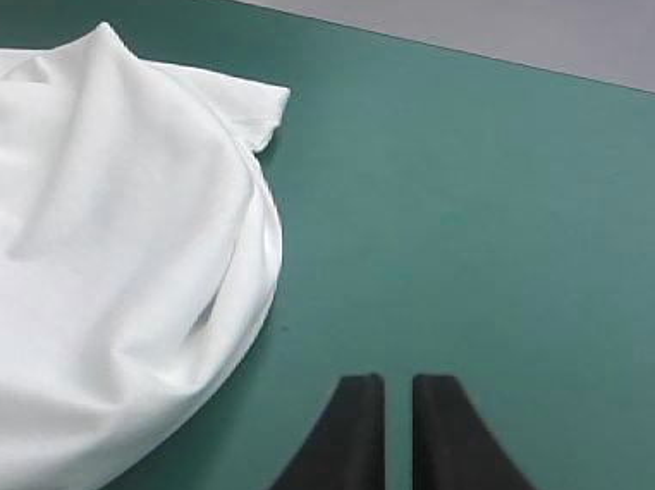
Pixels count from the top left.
fingertips to the T-shirt near column 24, row 251, forward component along the tool axis only? about 239 mm
Is the target, the T-shirt near column 24, row 251, left or right of where the fingers are? left
